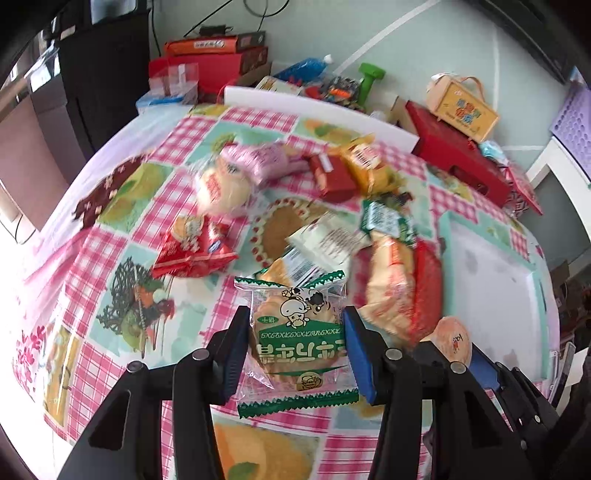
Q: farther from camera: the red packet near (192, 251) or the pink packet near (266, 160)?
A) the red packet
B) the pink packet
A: B)
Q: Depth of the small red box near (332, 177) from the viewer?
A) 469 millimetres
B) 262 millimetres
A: B)
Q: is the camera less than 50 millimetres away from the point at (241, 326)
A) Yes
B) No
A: B)
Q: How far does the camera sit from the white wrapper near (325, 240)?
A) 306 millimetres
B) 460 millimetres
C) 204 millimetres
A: C)
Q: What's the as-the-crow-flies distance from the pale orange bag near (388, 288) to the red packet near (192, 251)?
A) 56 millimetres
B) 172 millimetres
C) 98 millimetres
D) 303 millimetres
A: B)
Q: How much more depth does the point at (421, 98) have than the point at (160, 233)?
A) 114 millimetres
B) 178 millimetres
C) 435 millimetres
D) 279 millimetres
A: D)
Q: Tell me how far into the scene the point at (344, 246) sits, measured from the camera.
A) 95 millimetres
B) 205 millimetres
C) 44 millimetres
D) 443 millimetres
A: B)
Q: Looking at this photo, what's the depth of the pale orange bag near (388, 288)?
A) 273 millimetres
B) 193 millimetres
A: B)
